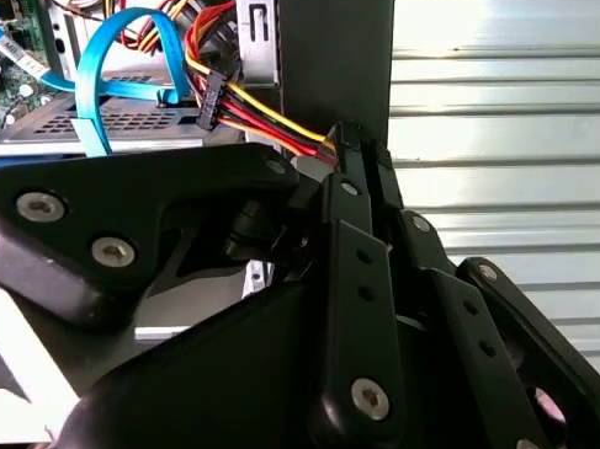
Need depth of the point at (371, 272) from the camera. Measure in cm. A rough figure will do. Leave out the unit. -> 9
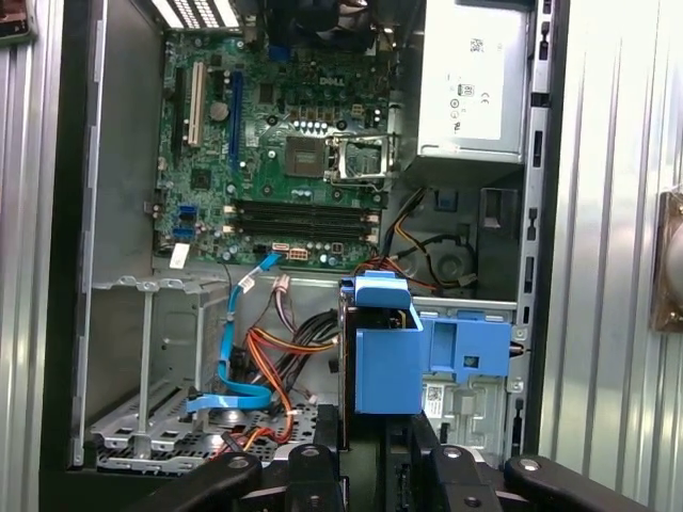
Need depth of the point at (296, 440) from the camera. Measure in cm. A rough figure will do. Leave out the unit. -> 37
